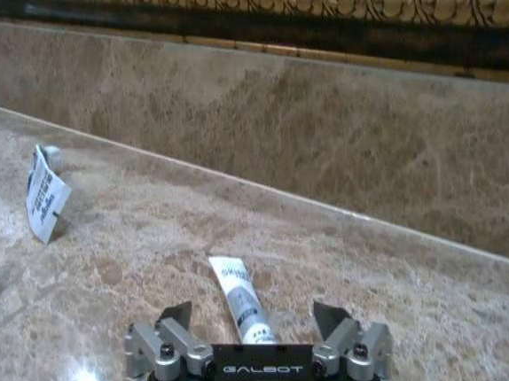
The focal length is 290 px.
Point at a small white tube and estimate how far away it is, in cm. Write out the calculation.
Location: (245, 305)
Edges: (229, 305), (255, 295)
Size in pixels = √((255 − 229)² + (305 − 295)²) = 28 px
Physical size ≈ 2.1 cm
Depth = focal length × physical size / size in pixels = 290 × 2.1 / 28 = 21.8 cm
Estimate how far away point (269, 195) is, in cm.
36.4
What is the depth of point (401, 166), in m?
0.298
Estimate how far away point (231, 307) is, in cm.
22.3
